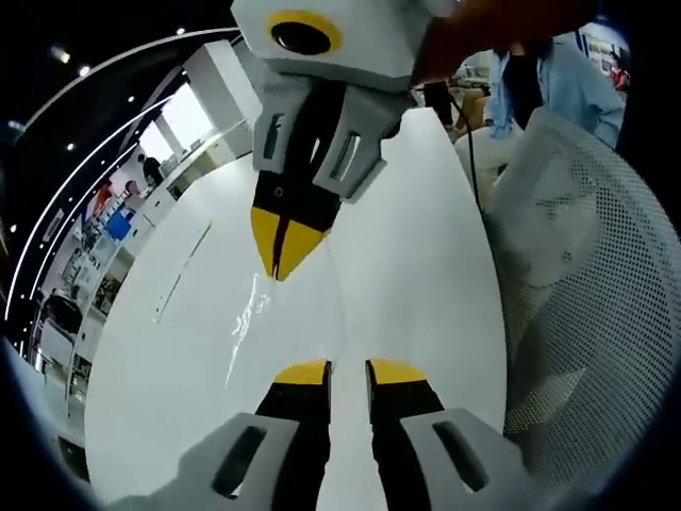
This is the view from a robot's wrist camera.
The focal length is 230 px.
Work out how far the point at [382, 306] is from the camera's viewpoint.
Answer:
22cm
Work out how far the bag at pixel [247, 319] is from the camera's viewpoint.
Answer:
27cm
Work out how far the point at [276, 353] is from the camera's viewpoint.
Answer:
22cm
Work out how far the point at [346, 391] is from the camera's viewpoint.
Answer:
18cm
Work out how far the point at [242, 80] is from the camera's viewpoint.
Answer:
238cm
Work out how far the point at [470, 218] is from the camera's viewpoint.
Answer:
25cm
